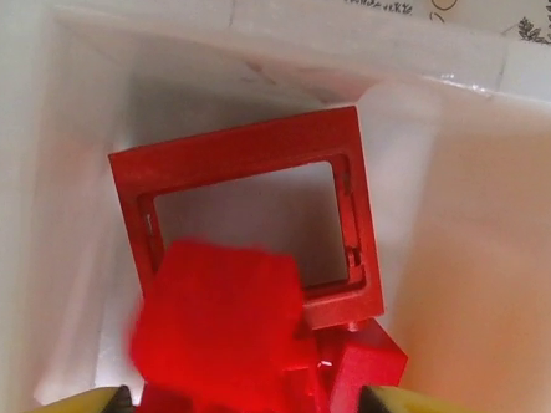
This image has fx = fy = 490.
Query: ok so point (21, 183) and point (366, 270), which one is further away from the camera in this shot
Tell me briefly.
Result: Point (366, 270) sits farther back.
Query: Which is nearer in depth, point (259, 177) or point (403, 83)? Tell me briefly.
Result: Point (403, 83) sits closer.
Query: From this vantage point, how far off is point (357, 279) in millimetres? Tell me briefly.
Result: Maybe 133 millimeters.
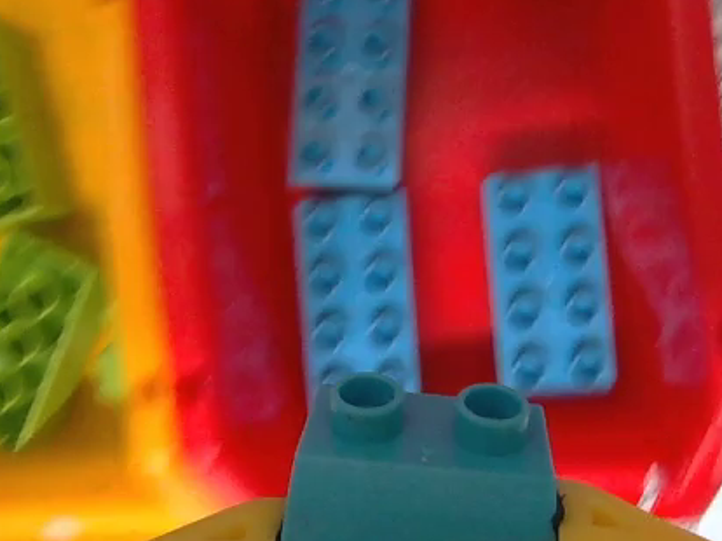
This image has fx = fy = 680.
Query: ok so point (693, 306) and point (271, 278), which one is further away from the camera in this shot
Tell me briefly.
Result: Point (271, 278) sits farther back.
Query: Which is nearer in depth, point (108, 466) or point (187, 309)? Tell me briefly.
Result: Point (187, 309) sits closer.
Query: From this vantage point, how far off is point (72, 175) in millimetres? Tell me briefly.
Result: Maybe 233 millimeters.
